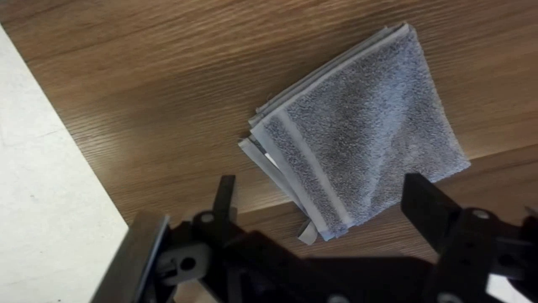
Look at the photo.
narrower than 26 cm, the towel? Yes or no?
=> Yes
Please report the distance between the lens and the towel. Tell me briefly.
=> The range from the camera to the towel is 31.9 cm.
